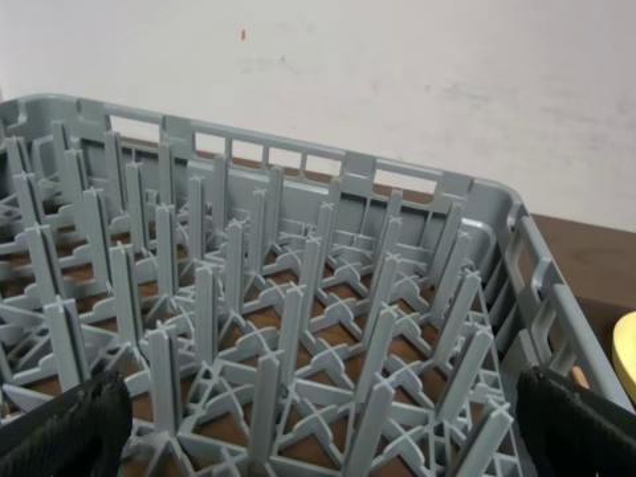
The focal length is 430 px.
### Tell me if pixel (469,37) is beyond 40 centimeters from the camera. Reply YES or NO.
YES.

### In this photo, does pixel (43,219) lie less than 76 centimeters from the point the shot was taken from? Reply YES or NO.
YES.

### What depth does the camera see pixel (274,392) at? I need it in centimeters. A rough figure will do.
21 centimeters or so.

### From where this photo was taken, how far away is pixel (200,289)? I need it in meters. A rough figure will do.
Looks like 0.25 meters.

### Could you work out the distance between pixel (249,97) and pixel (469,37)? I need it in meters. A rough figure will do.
My estimate is 0.28 meters.

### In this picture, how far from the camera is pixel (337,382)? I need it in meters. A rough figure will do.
I'd estimate 0.30 meters.

